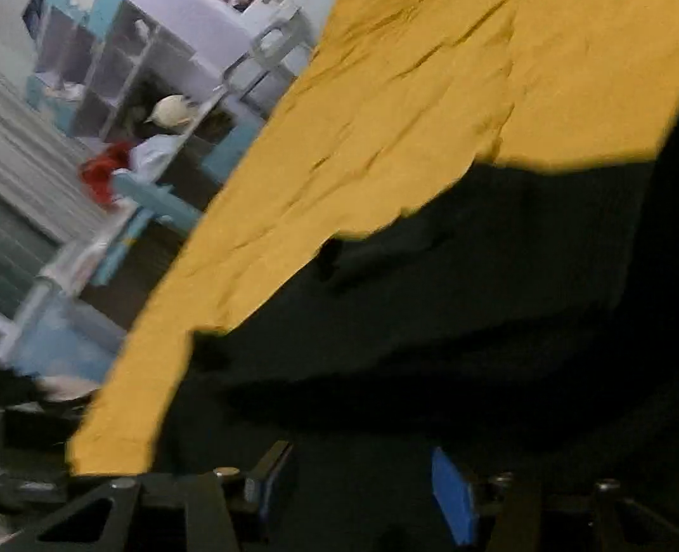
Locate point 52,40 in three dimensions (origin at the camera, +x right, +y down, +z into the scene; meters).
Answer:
(-1.616, -1.385, 2.074)

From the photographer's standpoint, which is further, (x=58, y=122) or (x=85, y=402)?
(x=58, y=122)

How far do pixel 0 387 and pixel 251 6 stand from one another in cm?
218.3

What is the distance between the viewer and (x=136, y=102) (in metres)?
2.63

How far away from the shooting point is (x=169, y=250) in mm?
2964

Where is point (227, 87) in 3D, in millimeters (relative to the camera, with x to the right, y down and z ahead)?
(-467, -789, 1827)

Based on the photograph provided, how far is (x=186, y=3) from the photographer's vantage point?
6.419ft

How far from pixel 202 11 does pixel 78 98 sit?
0.99 meters

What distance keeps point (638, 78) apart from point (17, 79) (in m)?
3.38

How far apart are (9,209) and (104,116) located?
0.90m

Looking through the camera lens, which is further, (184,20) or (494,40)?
(184,20)

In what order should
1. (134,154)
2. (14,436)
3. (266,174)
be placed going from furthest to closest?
(134,154) > (14,436) > (266,174)

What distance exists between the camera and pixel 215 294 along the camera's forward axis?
696mm

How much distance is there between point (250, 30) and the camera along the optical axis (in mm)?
2066

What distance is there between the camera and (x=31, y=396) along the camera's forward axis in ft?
6.30

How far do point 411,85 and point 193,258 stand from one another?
55.5cm

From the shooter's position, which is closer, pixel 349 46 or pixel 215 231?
pixel 215 231

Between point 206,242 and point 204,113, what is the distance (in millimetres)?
1243

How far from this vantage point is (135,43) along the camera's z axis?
2.04m

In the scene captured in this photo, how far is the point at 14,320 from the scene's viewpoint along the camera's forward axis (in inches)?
97.39

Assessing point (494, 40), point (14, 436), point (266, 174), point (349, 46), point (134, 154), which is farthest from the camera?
point (134, 154)

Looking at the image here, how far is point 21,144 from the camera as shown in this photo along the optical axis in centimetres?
248.8

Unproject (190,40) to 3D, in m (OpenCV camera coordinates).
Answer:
(-0.698, -1.118, 1.951)
